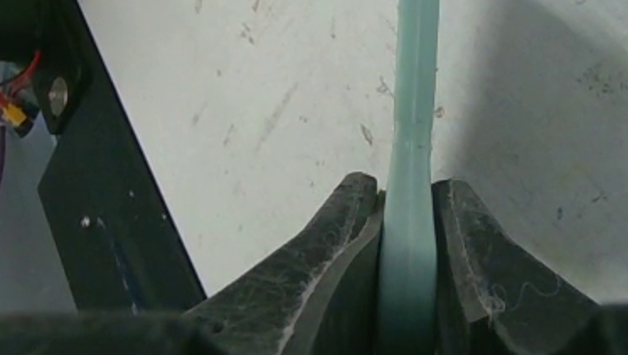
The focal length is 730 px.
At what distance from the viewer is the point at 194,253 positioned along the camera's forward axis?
0.45m

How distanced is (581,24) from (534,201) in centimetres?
6.9

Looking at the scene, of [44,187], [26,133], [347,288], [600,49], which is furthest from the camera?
[26,133]

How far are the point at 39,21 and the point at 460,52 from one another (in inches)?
16.60

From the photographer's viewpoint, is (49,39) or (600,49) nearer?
(600,49)

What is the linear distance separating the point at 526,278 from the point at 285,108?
30.8 centimetres

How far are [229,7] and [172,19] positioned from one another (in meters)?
0.07

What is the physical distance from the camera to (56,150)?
61.1 cm

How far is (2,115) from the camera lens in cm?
68.5

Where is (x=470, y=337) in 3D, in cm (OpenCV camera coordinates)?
(1.6, 1.6, 7.2)

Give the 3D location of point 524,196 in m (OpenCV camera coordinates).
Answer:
(0.081, 0.007, 0.274)

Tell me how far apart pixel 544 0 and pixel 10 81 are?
0.51 metres

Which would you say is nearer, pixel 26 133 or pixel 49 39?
pixel 49 39

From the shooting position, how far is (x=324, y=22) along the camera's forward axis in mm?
367

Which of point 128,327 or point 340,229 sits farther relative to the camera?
point 340,229

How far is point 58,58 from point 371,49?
1.131 feet

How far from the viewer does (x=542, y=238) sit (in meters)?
0.27

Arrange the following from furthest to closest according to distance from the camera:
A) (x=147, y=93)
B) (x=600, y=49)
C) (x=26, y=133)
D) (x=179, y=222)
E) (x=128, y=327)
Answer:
(x=26, y=133)
(x=147, y=93)
(x=179, y=222)
(x=600, y=49)
(x=128, y=327)

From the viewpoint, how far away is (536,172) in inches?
10.62

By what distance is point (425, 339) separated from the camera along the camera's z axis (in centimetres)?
12.1

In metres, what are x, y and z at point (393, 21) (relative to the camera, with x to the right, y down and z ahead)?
(0.037, -0.072, 0.329)

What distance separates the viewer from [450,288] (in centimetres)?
9.0

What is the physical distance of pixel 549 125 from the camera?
0.27m
